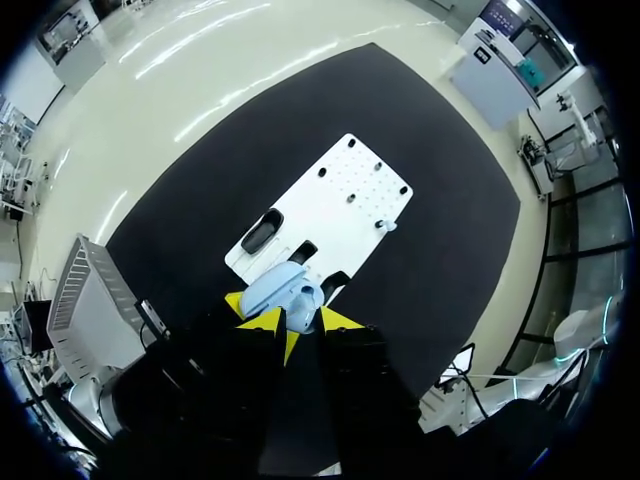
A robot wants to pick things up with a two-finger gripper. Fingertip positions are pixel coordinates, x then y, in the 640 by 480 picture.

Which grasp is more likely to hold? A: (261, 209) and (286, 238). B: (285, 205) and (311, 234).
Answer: A

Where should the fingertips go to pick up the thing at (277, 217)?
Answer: [[242, 256], [285, 212]]

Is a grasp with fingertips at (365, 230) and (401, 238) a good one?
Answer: No

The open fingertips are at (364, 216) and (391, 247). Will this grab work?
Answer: No

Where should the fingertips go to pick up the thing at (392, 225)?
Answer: [[377, 234], [390, 218]]

